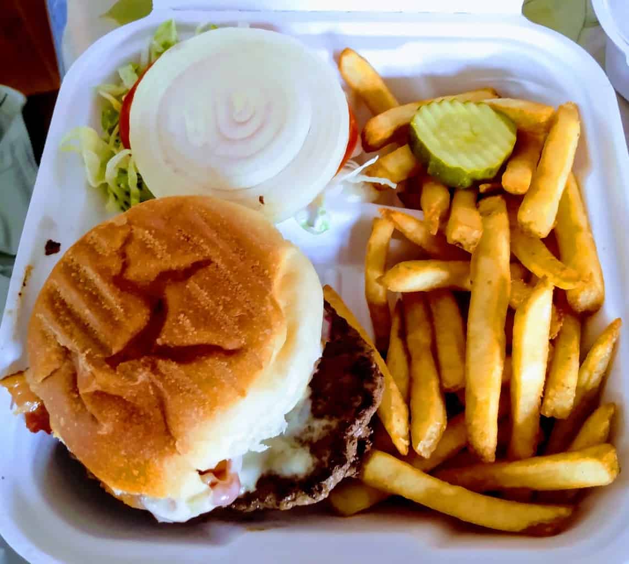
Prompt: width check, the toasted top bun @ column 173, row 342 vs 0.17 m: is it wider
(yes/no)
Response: no

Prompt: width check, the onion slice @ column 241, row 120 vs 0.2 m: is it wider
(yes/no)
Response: no

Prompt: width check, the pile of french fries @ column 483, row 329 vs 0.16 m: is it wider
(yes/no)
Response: no

